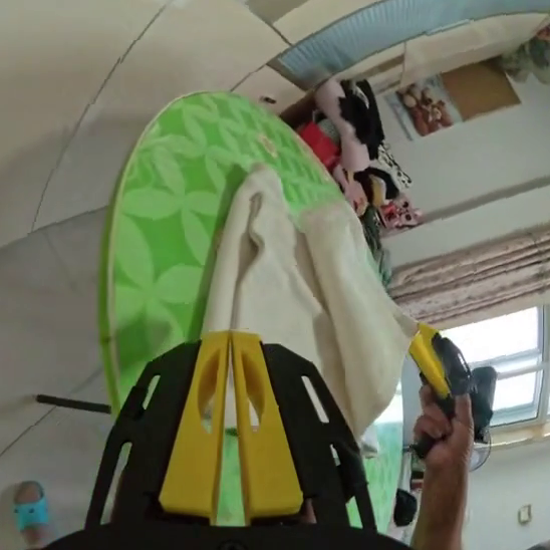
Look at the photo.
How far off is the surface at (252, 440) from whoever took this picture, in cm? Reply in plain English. In camera coordinates, the surface at (252, 440) has a depth of 6.8 cm.
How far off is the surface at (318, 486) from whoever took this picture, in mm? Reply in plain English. The distance between the lens and the surface at (318, 486) is 57 mm.
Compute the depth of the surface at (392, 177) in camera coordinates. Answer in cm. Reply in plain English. Along the camera's viewing axis, the surface at (392, 177) is 168.3 cm out.
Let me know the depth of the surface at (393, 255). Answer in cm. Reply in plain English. The distance from the camera to the surface at (393, 255) is 219.2 cm.
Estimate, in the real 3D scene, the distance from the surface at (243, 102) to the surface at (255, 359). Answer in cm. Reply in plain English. The direct distance between the surface at (243, 102) and the surface at (255, 359) works out to 55.5 cm.
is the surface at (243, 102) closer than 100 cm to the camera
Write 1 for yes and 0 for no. 1
